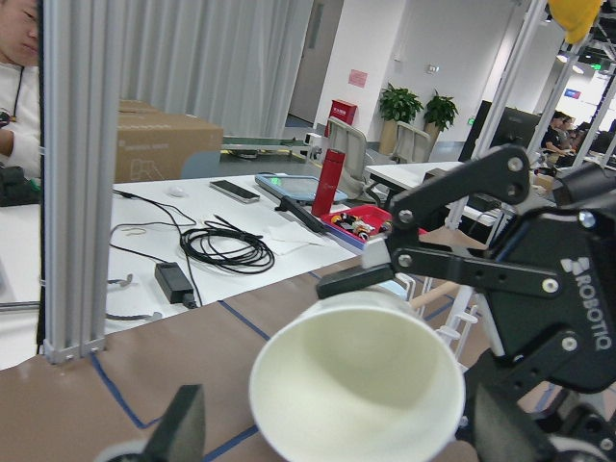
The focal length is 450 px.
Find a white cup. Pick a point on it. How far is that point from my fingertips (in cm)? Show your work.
Where the fingertips would meet: pixel (345, 392), depth ≈ 16.0 cm
White cup: pixel (356, 384), depth ≈ 22.1 cm
Forward = object depth - fingertip depth = 22.1 - 16.0 = 6.1 cm
Right of the fingertips ≈ 1.0 cm
Down from the fingertips ≈ 1.8 cm
Total distance = √(forward² + right² + down²) = √(6.1² + 1.0² + 1.8²) = 6.4 cm
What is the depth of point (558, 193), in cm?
22.4
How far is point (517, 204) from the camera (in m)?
0.19
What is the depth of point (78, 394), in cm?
52.3
